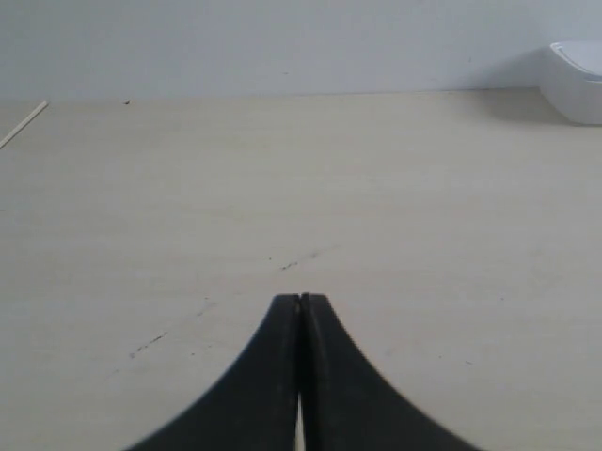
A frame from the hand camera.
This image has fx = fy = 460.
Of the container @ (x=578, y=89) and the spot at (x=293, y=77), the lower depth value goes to the container @ (x=578, y=89).
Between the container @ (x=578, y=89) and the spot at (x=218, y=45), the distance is 0.443 m.
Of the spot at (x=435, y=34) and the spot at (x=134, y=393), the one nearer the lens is the spot at (x=134, y=393).
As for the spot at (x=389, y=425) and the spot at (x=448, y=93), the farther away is the spot at (x=448, y=93).
